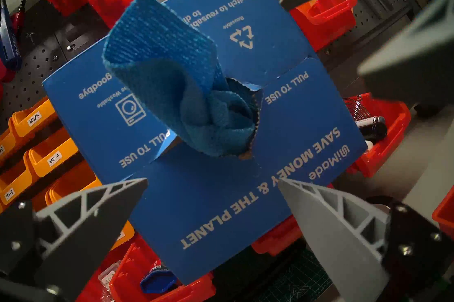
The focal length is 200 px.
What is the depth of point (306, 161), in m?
0.142
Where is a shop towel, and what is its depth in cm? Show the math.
Pixel: (174, 83)
Opposite edges: (154, 115), (216, 46)
Apparent span = √((216 − 154)² + (115 − 46)²) = 93 px
Actual span ≈ 4.4 cm
Distance from the camera = focal length × actual span / apparent span = 200 × 4.4 / 93 = 9.5 cm
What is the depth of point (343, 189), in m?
0.357
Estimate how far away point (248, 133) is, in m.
0.134
